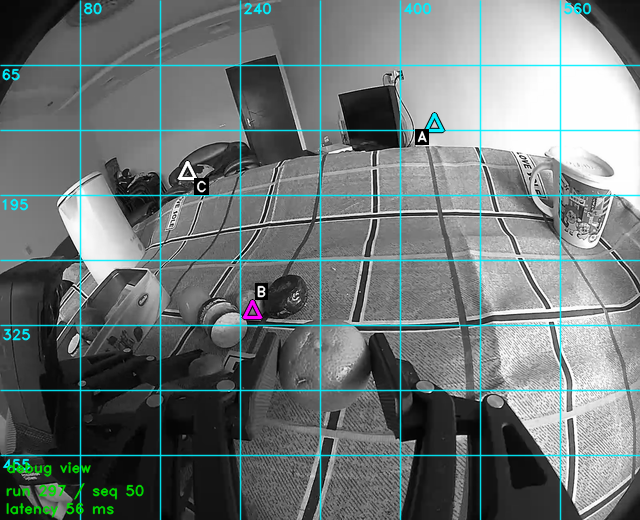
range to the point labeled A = 113 cm
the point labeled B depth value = 19 cm
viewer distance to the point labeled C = 309 cm
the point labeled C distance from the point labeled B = 388 cm
